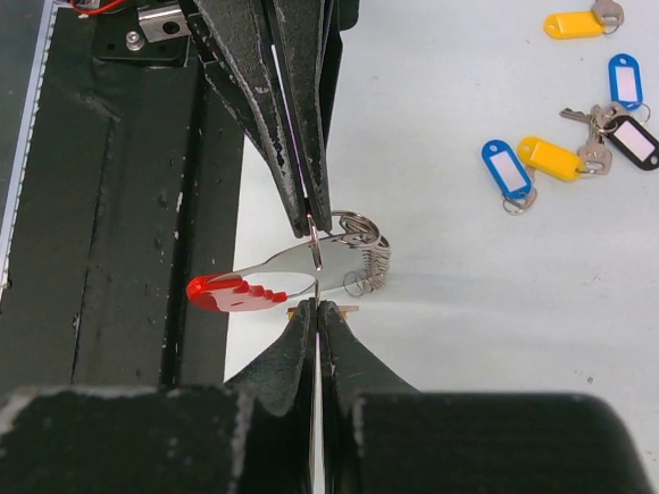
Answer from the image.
Does the spot at (267, 65) fall at a range of less than 280 mm from the camera? Return a boolean. Answer: true
Of the spot at (522, 176) and the spot at (89, 409), which one is farther from the camera? Answer: the spot at (522, 176)
what is distance of the spot at (105, 106) to the camera Answer: about 335 mm
What's the camera's distance to the spot at (435, 19)? Answer: about 356 mm
